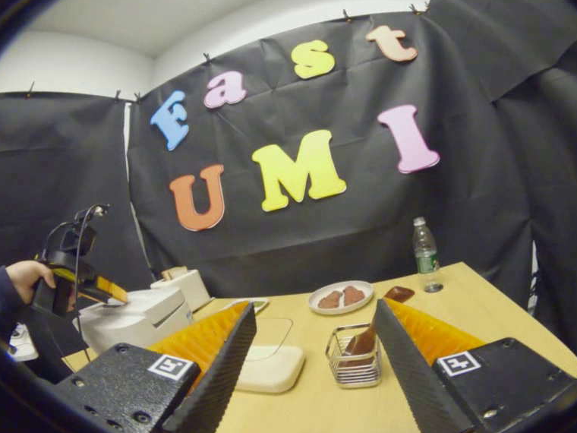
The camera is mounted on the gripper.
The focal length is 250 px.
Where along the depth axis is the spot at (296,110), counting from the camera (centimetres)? Maybe 98.5 cm.
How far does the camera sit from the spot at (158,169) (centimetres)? The camera is 121.8 cm from the spot at (158,169).
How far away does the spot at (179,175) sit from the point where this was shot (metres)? That's 1.177 m.
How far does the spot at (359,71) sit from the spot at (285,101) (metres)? Looks like 0.379 m.
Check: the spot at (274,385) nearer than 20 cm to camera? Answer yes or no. no
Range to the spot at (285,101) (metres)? Its depth is about 1.000 m.
